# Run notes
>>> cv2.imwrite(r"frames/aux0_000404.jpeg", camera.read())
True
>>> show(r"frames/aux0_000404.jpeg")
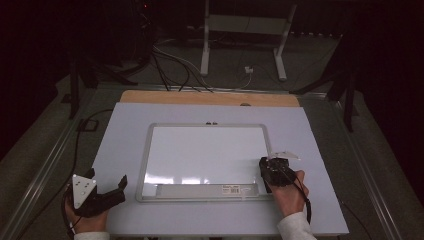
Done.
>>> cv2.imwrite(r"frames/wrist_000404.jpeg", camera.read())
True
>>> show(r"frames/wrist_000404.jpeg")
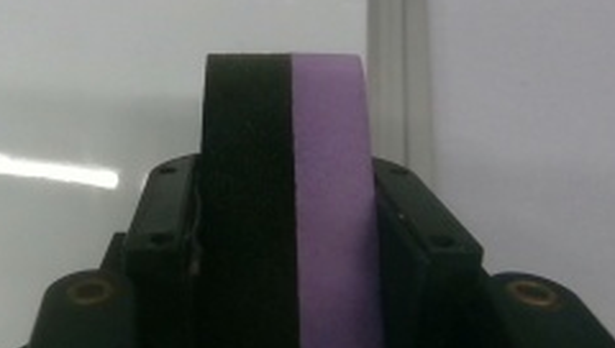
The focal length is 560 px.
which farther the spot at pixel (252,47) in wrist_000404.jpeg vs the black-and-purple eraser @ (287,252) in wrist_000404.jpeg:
the spot at pixel (252,47) in wrist_000404.jpeg
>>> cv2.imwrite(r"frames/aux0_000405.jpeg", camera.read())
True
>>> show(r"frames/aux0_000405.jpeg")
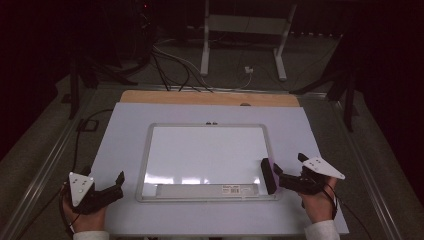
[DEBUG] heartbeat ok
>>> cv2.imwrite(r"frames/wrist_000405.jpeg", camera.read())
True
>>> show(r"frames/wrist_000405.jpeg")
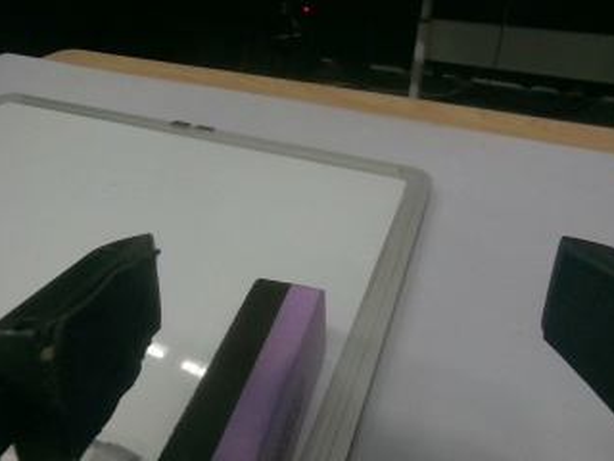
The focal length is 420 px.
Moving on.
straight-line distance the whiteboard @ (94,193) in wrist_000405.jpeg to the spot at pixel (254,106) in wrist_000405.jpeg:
18 centimeters
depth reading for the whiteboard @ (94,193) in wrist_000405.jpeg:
30 centimeters
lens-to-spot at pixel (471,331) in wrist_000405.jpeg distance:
22 centimeters
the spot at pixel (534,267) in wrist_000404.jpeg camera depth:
15 centimeters
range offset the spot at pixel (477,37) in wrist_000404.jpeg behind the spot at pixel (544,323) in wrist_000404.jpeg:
11 centimeters
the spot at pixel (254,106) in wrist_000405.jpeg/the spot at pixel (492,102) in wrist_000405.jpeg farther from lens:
the spot at pixel (492,102) in wrist_000405.jpeg
